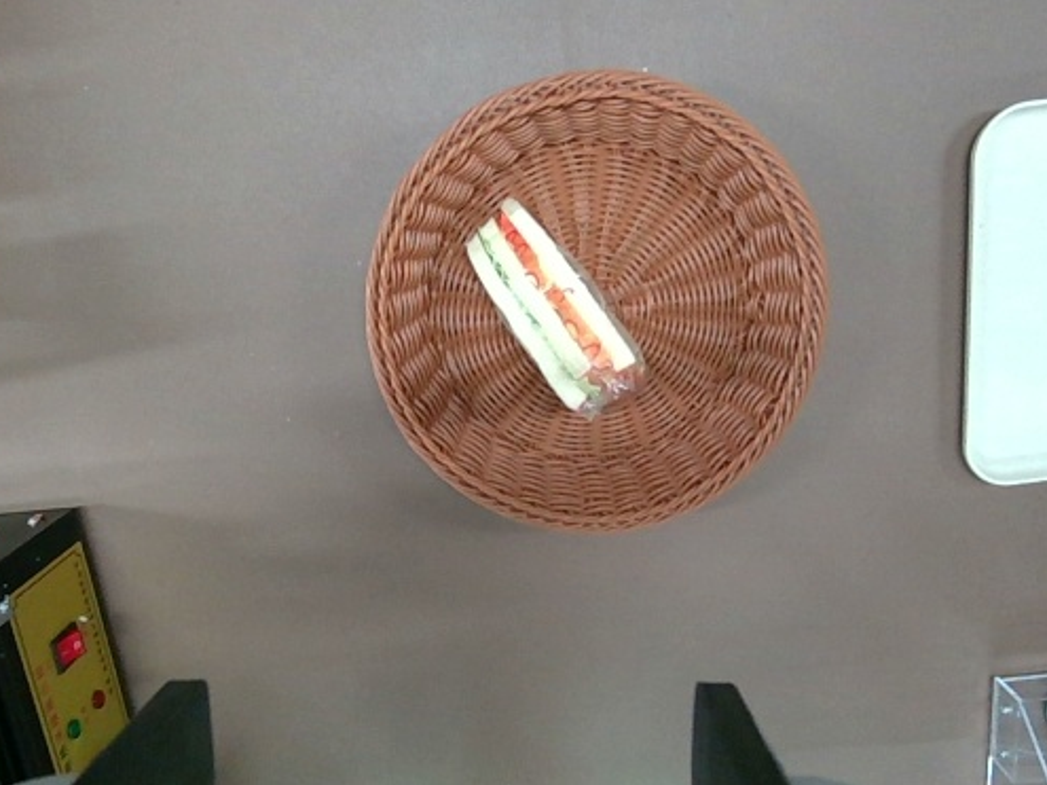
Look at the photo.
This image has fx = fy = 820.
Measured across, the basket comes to 28.9 centimeters.
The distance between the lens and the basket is 53.9 centimeters.
